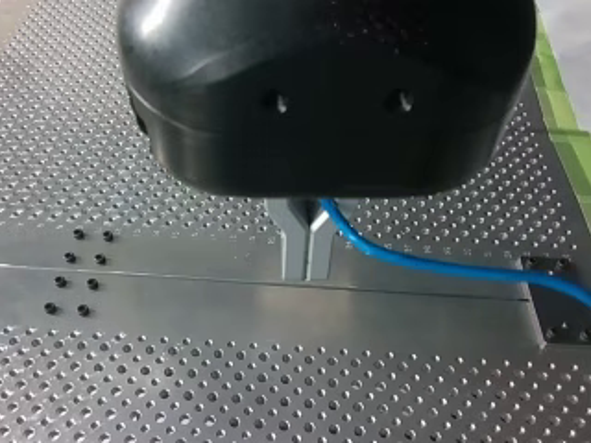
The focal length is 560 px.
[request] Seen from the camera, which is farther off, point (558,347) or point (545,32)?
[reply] Point (545,32)
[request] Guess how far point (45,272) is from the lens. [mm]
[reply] Around 530 mm
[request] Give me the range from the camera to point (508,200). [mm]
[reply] Around 636 mm
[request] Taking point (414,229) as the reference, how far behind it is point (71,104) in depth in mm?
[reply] Around 111 mm
